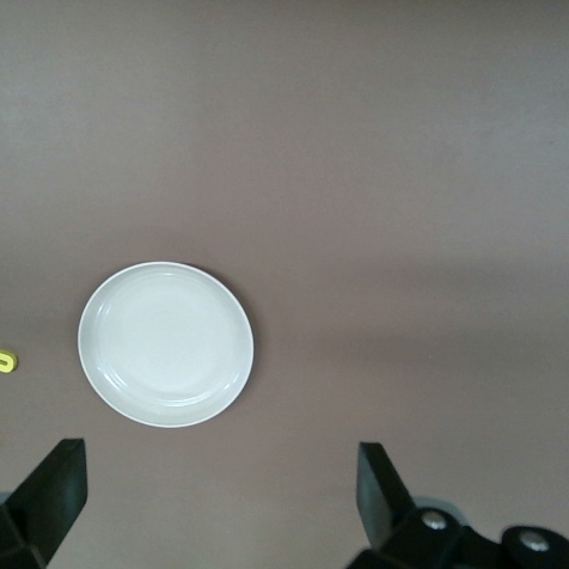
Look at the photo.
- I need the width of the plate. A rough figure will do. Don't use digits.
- one hundred ninety-eight millimetres
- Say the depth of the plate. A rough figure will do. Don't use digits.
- five hundred thirty-eight millimetres
